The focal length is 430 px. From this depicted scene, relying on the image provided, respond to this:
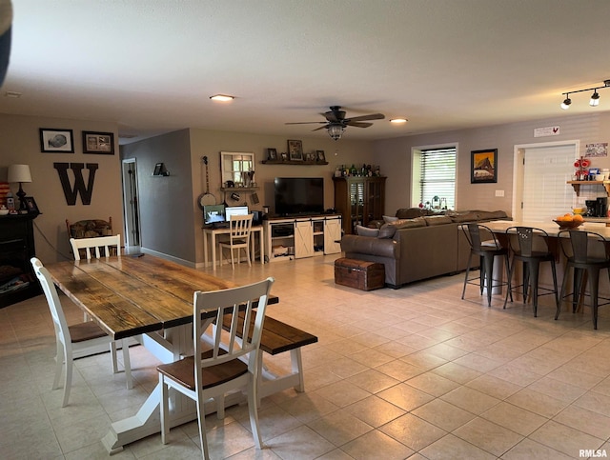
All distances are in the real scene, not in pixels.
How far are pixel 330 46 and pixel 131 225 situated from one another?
8.17 metres

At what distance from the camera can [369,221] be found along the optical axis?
9477 millimetres

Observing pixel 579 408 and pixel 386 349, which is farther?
pixel 386 349

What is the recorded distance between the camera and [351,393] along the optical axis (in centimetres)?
288

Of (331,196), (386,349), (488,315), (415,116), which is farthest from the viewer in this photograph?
(331,196)

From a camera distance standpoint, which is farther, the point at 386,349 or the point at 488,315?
the point at 488,315

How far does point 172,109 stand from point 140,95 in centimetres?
83

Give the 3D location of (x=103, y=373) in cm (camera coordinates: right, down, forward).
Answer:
(-152, 109, 326)

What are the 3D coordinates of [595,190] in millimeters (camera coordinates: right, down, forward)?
(4440, -612, 6613)

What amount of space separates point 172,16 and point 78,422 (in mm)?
2481

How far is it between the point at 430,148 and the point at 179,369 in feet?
25.1

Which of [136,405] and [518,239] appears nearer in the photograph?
[136,405]

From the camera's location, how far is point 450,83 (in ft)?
14.3

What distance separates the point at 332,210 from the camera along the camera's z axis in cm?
888

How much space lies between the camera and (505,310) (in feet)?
15.2

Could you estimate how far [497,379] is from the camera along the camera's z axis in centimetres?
304

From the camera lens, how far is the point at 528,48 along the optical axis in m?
3.27

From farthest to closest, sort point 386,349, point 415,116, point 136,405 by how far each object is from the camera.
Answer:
point 415,116
point 386,349
point 136,405

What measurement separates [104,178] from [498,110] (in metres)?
5.81

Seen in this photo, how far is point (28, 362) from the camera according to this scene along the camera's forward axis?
3.45 metres

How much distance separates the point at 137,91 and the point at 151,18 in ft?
6.72

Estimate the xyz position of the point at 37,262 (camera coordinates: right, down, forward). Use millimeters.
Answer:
(-1709, 207, 2764)

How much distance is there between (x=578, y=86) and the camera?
4.58 metres
